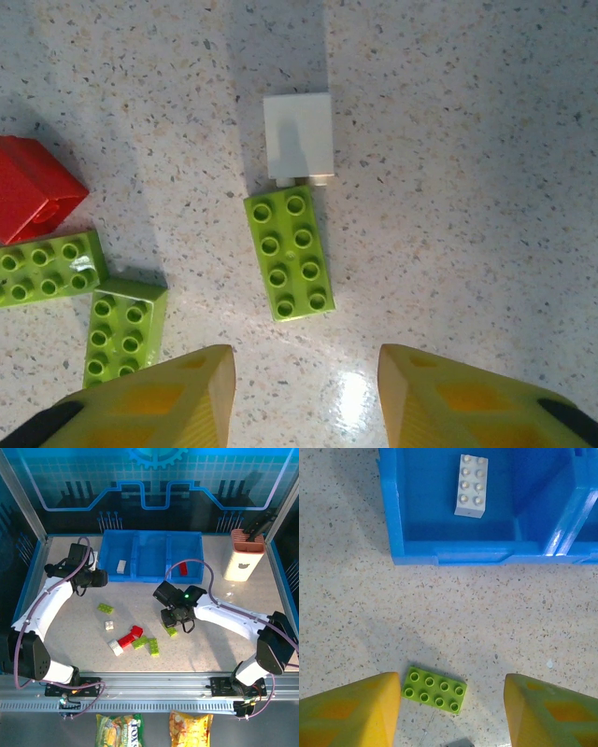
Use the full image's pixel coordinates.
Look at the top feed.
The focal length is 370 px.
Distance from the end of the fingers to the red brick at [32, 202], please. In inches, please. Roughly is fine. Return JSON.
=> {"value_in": 6}
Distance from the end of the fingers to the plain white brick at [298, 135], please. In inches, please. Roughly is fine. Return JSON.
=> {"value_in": 4}
